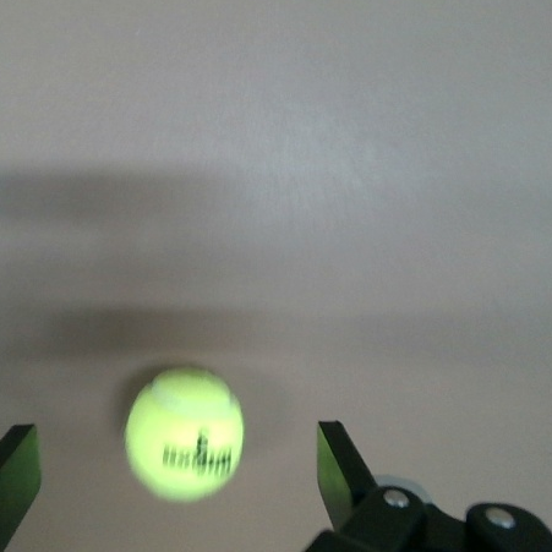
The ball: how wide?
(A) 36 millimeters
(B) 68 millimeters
(B) 68 millimeters
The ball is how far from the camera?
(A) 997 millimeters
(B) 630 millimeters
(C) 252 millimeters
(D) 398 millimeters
(C) 252 millimeters
